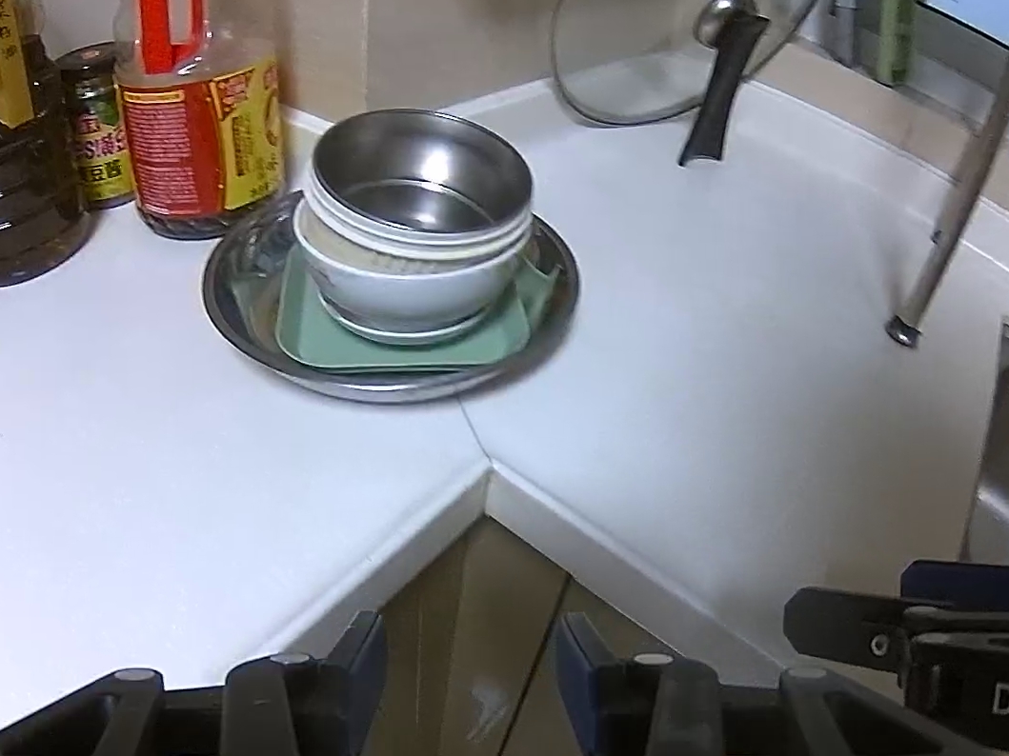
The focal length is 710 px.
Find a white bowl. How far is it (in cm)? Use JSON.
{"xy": [377, 300], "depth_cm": 33.9}
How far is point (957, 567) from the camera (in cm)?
19.1
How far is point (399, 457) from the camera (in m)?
0.344
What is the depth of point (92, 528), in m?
0.300
